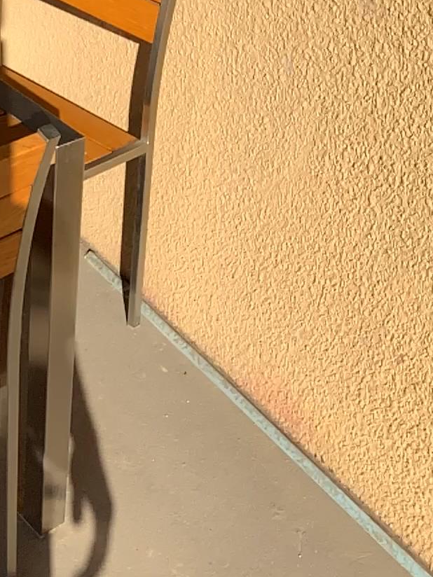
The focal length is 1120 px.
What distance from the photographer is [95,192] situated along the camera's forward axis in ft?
8.02

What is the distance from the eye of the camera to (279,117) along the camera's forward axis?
1.85 metres

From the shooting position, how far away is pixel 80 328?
7.64ft

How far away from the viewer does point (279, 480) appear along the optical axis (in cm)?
203

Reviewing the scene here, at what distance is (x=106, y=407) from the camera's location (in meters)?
2.14

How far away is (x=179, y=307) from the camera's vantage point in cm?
229

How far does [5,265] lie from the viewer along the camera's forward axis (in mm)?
1386

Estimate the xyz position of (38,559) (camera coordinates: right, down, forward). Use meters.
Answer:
(-0.28, 0.43, 1.81)

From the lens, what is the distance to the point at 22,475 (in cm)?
178

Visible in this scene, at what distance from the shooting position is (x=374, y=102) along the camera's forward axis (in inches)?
65.4
